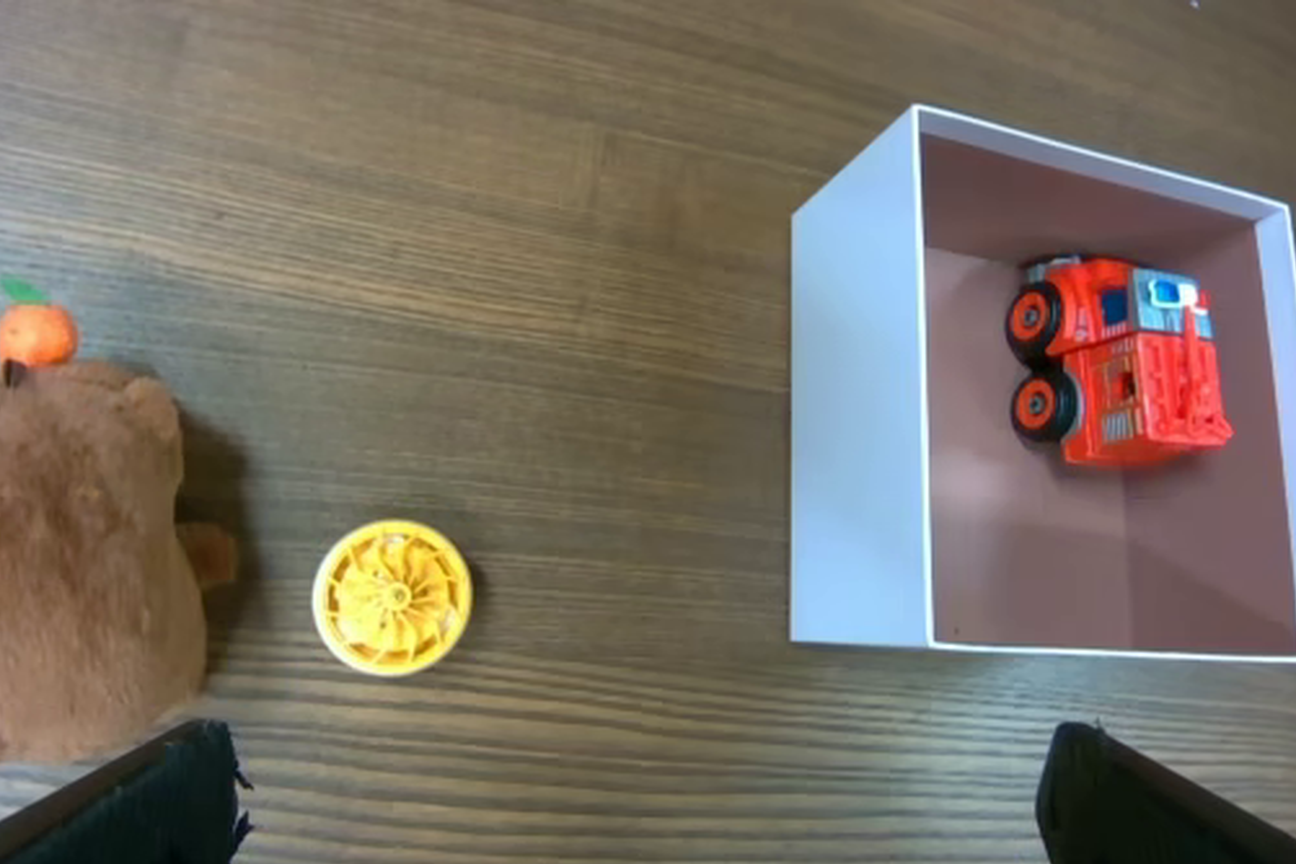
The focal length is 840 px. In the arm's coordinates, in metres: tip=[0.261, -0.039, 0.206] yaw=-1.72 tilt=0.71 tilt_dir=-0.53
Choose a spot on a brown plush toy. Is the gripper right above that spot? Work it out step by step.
Brown plush toy: pixel (29, 572)
Going straight down, the gripper lands at: (453, 671)
Offset right in the picture ≈ -0.108 m
Offset up in the picture ≈ 0.026 m
Picture right, in the arm's axes = (cos(yaw), sin(yaw)) = (cos(-1.72), sin(-1.72)) = (-0.149, -0.989)
Picture up, in the arm's axes = (-sin(yaw), cos(yaw)) = (0.989, -0.149)
Move = offset right × picture right + offset up × picture up = -0.108 × (-0.149, -0.989) + 0.026 × (0.989, -0.149) = (0.042, 0.103) m
Target = tip + move = (0.261, -0.039) + (0.042, 0.103) = (0.303, 0.064) m
Length of the move = √(0.042² + 0.103²) = 0.111 m
Lined up (within 0.02 m)? 0.111 ≥ 0.02, so no
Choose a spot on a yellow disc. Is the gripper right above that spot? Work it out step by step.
Yellow disc: pixel (391, 580)
Going straight down, the gripper lands at: (453, 671)
Offset right in the picture ≈ -0.024 m
Offset up in the picture ≈ 0.030 m
Picture right, in the arm's axes = (cos(yaw), sin(yaw)) = (cos(-1.72), sin(-1.72)) = (-0.149, -0.989)
Picture up, in the arm's axes = (-sin(yaw), cos(yaw)) = (0.989, -0.149)
Move = offset right × picture right + offset up × picture up = -0.024 × (-0.149, -0.989) + 0.030 × (0.989, -0.149) = (0.033, 0.019) m
Target = tip + move = (0.261, -0.039) + (0.033, 0.019) = (0.294, -0.020) m
Length of the move = √(0.033² + 0.019²) = 0.038 m
Lined up (within 0.02 m)? 0.038 ≥ 0.02, so no
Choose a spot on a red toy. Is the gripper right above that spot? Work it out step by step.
Red toy: pixel (1111, 319)
Going straight down, the gripper lands at: (453, 671)
Offset right in the picture ≈ 0.262 m
Offset up in the picture ≈ 0.147 m
Picture right, in the arm's axes = (cos(yaw), sin(yaw)) = (cos(-1.72), sin(-1.72)) = (-0.149, -0.989)
Picture up, in the arm's axes = (-sin(yaw), cos(yaw)) = (0.989, -0.149)
Move = offset right × picture right + offset up × picture up = 0.262 × (-0.149, -0.989) + 0.147 × (0.989, -0.149) = (0.106, -0.281) m
Target = tip + move = (0.261, -0.039) + (0.106, -0.281) = (0.367, -0.320) m
Length of the move = √(0.106² + (-0.281)²) = 0.300 m
Lined up (within 0.02 m)? 0.300 ≥ 0.02, so no
